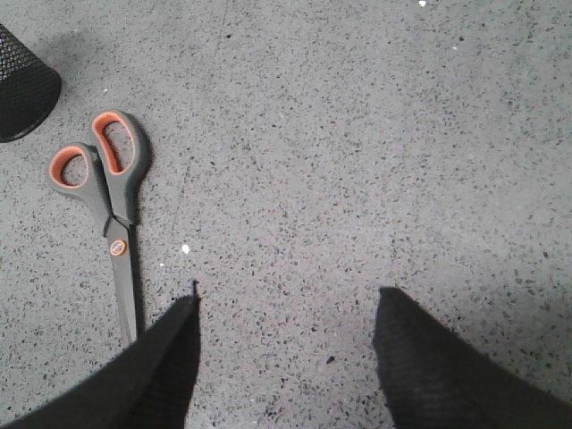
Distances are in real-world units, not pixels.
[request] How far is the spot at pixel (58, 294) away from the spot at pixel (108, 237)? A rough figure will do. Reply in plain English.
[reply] The actual distance between the spot at pixel (58, 294) and the spot at pixel (108, 237) is close to 0.05 meters.
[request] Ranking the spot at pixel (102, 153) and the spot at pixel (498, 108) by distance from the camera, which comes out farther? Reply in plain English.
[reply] Of the spot at pixel (102, 153) and the spot at pixel (498, 108), the one sitting further away is the spot at pixel (102, 153).
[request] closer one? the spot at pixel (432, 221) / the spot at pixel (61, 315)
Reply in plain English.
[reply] Of the spot at pixel (432, 221) and the spot at pixel (61, 315), nearest the camera position is the spot at pixel (432, 221).
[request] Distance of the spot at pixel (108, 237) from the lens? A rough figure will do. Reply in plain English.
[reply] Seen from the camera, the spot at pixel (108, 237) lies at a depth of 0.29 meters.
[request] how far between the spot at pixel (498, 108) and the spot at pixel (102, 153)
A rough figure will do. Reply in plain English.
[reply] From the spot at pixel (498, 108) to the spot at pixel (102, 153) it is 0.27 meters.
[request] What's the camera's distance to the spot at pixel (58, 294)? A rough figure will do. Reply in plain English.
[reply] The estimated depth of the spot at pixel (58, 294) from the camera is 0.29 meters.
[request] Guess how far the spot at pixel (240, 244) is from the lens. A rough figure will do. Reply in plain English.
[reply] The picture puts the spot at pixel (240, 244) at a depth of 0.27 meters.
